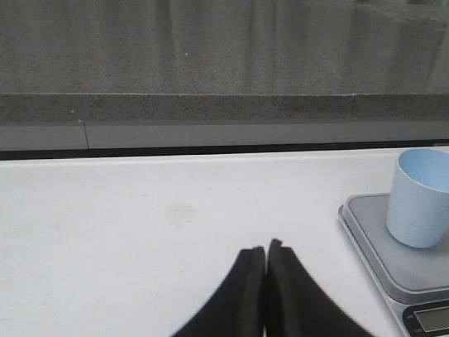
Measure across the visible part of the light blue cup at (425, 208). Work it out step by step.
Actual size ≈ 10.0 cm
Endpoints: (413, 247), (443, 151)
Apparent size = √((443 − 413)² + (247 − 151)²) = 101 px
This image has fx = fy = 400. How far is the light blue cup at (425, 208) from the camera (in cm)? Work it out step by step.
Depth = focal length × actual size ÷ apparent size = 400 × 10.0 ÷ 101 = 39.6 cm
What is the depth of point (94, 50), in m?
0.634
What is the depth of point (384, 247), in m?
0.415
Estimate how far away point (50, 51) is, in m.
0.616
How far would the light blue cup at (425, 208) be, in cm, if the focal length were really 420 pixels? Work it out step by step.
Depth = focal length × actual size ÷ apparent size = 420 × 10.0 ÷ 101 = 41.6 cm
